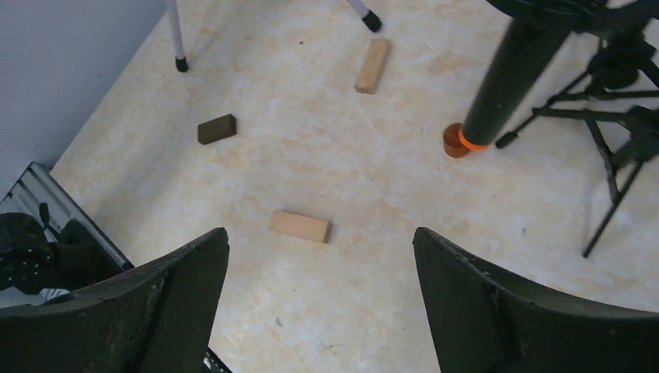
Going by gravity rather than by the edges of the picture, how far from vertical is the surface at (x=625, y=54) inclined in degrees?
39°
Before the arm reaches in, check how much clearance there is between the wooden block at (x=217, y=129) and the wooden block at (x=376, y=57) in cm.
18.5 centimetres
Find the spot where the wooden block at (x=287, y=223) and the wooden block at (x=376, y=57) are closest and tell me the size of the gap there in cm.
17.6 centimetres
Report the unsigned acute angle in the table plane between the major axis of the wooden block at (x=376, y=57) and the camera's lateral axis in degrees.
69°
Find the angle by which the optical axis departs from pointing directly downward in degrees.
27°
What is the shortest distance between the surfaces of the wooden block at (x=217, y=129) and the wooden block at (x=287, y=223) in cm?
15.1 centimetres
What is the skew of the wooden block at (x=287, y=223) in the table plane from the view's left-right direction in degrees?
17°
